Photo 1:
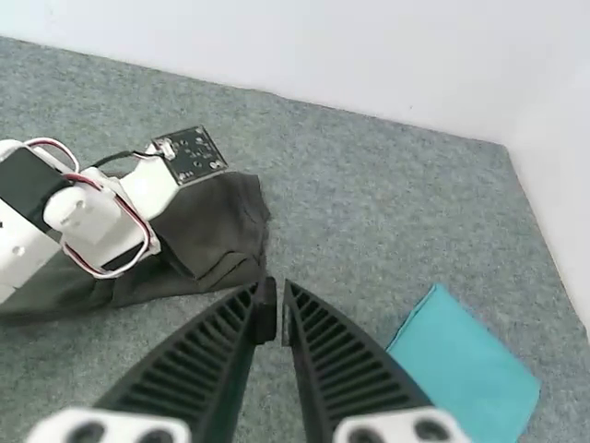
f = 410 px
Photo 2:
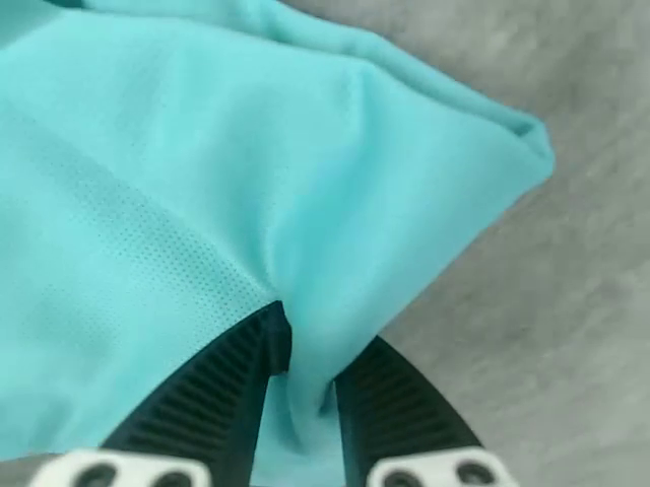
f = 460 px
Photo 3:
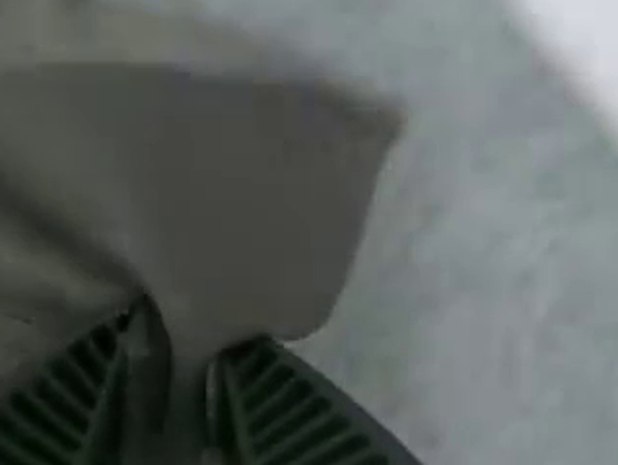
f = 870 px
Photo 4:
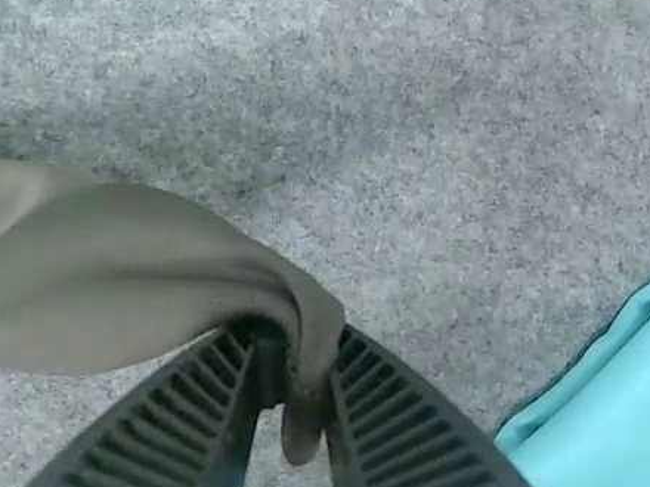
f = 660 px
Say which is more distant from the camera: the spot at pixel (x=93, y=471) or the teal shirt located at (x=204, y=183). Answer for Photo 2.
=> Looking at the spot at pixel (x=93, y=471) and the teal shirt located at (x=204, y=183), the one further back is the teal shirt located at (x=204, y=183).
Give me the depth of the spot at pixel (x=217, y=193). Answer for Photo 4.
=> Measured from the camera, the spot at pixel (x=217, y=193) is 27.8 cm away.
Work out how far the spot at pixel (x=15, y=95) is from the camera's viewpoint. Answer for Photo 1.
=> The spot at pixel (x=15, y=95) has a depth from the camera of 43.6 cm.
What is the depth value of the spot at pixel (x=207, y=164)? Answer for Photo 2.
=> The distance between the camera and the spot at pixel (x=207, y=164) comes out to 12.3 cm.
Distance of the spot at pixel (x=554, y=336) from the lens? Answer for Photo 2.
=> Seen from the camera, the spot at pixel (x=554, y=336) lies at a depth of 18.1 cm.
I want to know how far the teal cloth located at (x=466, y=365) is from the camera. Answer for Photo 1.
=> The distance between the lens and the teal cloth located at (x=466, y=365) is 40.8 cm.
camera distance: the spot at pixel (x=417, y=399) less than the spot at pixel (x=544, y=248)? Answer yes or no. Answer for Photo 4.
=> yes
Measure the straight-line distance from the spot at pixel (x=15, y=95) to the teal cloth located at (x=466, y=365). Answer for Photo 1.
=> A string stretched from the spot at pixel (x=15, y=95) to the teal cloth located at (x=466, y=365) would measure 53.8 cm.
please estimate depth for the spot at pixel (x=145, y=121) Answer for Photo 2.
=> The camera depth at the spot at pixel (x=145, y=121) is 11.8 cm.
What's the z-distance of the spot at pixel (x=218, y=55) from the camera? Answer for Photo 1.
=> Looking through the camera, the spot at pixel (x=218, y=55) is about 51.3 cm away.
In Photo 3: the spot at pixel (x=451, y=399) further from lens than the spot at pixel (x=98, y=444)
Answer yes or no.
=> yes
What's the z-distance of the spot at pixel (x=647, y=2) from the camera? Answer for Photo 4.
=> The distance from the camera to the spot at pixel (x=647, y=2) is 29.9 cm.
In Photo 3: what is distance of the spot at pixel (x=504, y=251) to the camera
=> The z-distance from the camera to the spot at pixel (x=504, y=251) is 31.6 cm.
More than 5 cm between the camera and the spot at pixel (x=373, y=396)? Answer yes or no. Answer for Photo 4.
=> yes
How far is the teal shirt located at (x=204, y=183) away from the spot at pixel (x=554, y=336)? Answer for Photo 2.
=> The spot at pixel (x=554, y=336) lies at a distance from the teal shirt located at (x=204, y=183) of about 14.4 cm.
